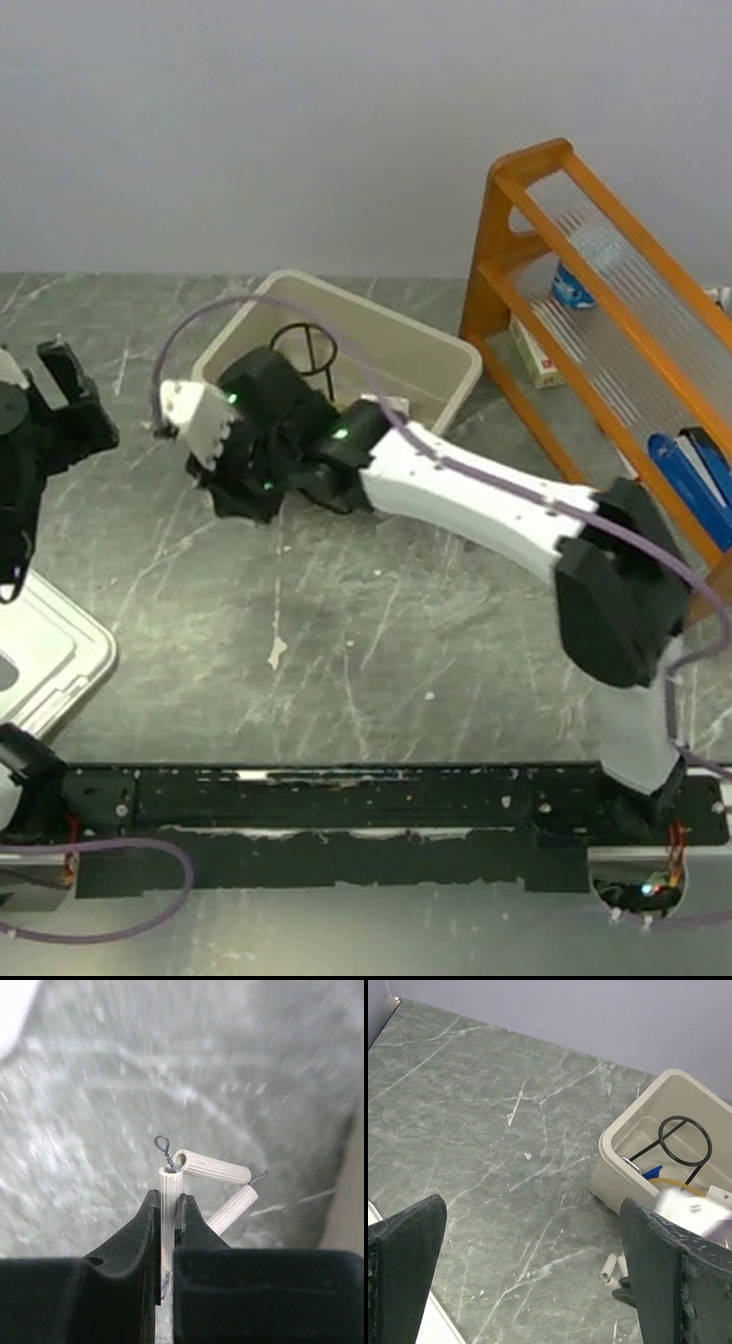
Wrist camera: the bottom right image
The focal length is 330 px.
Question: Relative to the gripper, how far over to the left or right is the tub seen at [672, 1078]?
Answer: 7.7 inches to the right

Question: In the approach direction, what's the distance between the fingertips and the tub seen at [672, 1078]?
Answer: about 13.1 inches

